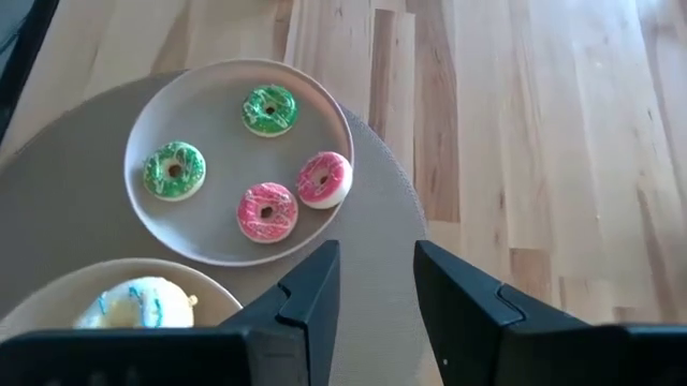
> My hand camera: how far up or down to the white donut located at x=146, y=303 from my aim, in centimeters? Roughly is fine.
That's 9 cm down, gripper frame.
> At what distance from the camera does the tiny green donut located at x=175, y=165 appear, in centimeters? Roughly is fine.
The depth is 28 cm.
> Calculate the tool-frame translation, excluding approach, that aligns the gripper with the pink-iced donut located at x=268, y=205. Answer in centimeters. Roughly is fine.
The in-plane displacement from the gripper axis to the pink-iced donut located at x=268, y=205 amounts to 8 cm to the left and 5 cm down.
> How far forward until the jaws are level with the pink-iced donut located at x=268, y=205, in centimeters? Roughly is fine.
Around 17 cm forward.
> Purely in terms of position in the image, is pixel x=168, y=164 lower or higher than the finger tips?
Pixel x=168, y=164 is higher in the image.
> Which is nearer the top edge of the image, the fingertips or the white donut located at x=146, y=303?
The fingertips are closer to the top edge than the white donut located at x=146, y=303.
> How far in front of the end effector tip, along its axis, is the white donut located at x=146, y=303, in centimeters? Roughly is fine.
Close to 9 cm.
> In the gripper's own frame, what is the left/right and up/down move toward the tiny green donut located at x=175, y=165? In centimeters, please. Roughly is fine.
You'd move 15 cm to the left and 2 cm down.
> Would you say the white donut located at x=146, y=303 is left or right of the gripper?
I'd say left.
